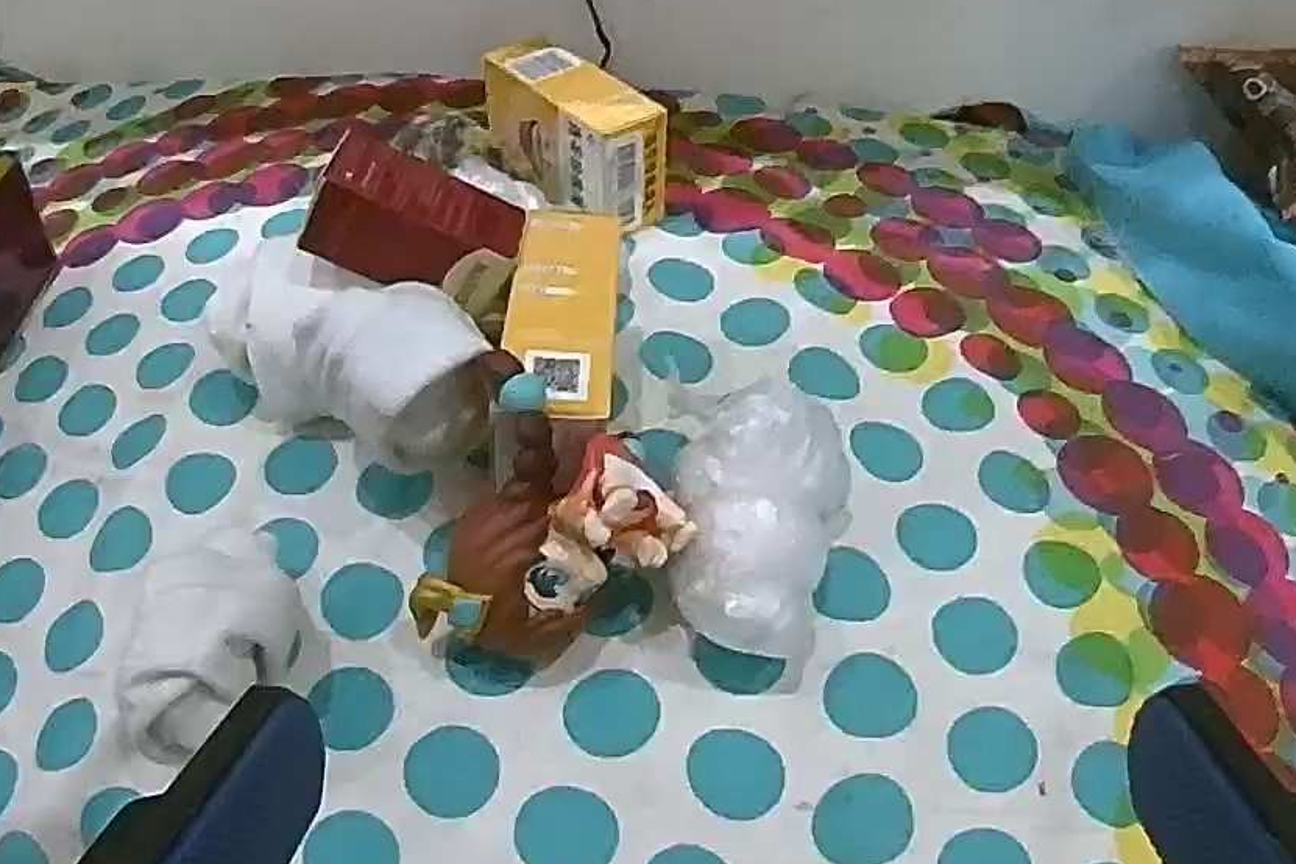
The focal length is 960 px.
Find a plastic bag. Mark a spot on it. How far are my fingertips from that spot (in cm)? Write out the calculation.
Where the fingertips would meet: pixel (735, 682), depth ≈ 12.9 cm
Plastic bag: pixel (760, 473), depth ≈ 24.0 cm
Ahead = object depth - fingertip depth = 24.0 - 12.9 = 11.1 cm
Right of the fingertips ≈ 0.7 cm
Down from the fingertips ≈ -2.3 cm
Total distance = √(ahead² + right² + down²) = √(11.1² + 0.7² + (-2.3)²) = 11.4 cm
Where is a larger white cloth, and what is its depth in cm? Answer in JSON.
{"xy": [326, 347], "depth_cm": 22.5}
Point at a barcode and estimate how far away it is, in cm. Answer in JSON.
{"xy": [560, 367], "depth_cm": 24.7}
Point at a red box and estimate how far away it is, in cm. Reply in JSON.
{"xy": [387, 219], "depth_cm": 25.5}
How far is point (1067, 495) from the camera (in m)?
0.294
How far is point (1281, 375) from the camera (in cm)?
32.1
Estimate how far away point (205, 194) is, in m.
0.382
